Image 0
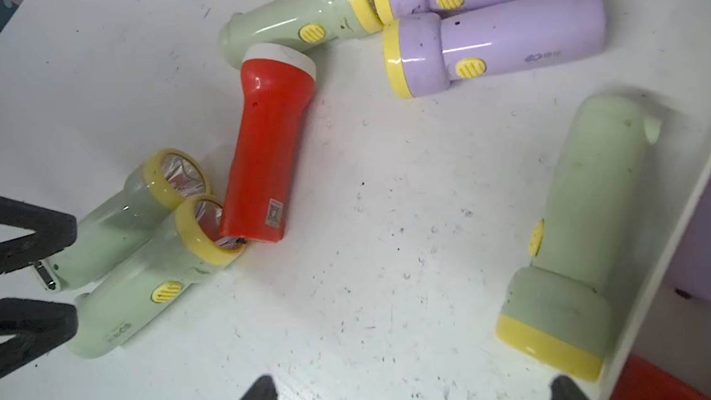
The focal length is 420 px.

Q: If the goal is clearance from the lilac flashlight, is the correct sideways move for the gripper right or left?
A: Left
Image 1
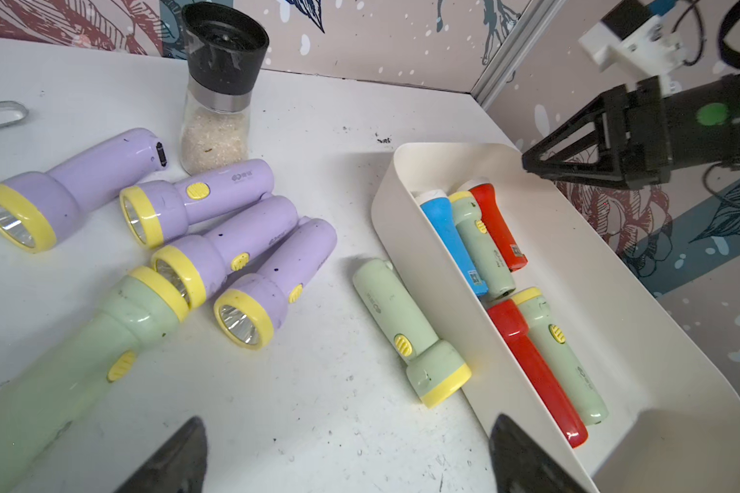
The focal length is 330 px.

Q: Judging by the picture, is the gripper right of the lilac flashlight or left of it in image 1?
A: Right
